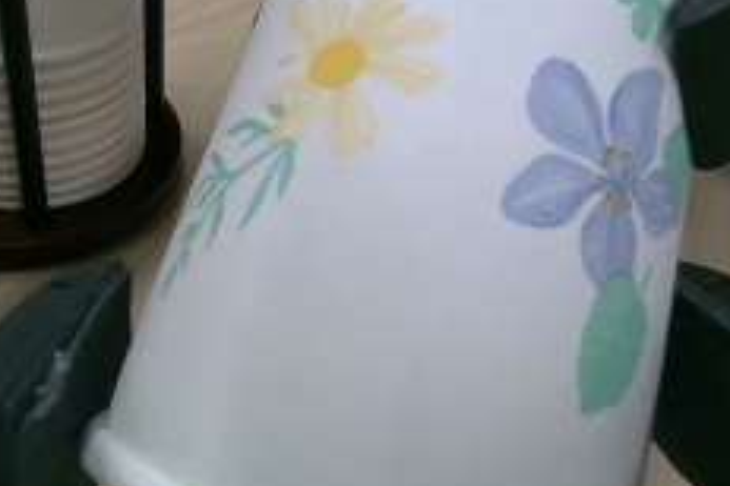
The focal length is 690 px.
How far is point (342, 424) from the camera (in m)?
0.064
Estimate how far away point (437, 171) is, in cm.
6.6
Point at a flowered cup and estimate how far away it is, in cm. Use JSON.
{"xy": [374, 424], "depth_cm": 6.4}
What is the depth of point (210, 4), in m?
0.339
